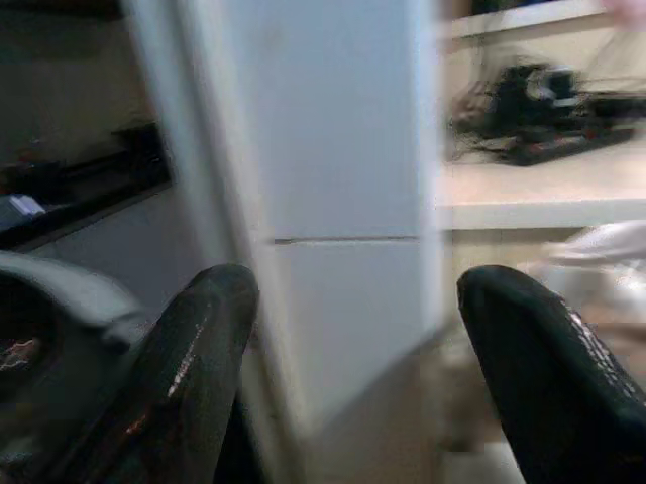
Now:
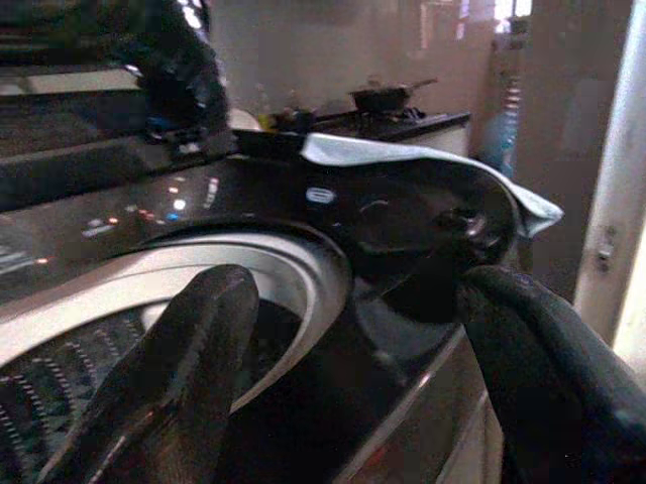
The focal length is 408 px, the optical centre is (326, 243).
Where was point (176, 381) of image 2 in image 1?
on the gripper
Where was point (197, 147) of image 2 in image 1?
out of view
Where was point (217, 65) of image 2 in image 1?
out of view
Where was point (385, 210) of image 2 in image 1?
out of view
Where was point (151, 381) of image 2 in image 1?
on the gripper
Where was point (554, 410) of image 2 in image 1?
on the gripper
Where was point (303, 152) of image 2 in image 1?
out of view
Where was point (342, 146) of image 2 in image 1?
out of view
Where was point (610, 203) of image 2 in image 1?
hidden
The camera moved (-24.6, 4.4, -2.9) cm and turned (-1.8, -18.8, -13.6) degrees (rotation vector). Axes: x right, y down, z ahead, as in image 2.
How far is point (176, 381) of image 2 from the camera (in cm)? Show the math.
Match in image 1: it moves with the camera, so can't triangulate
Depth ≈ 6.1 cm
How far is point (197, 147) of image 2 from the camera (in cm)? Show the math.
Match in image 1: out of view, so can't triangulate
Depth ≈ 52.5 cm
